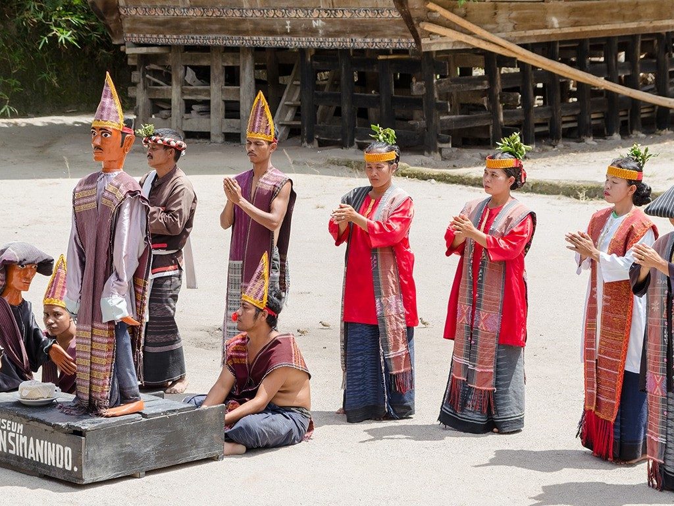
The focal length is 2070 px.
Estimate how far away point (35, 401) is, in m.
10.183
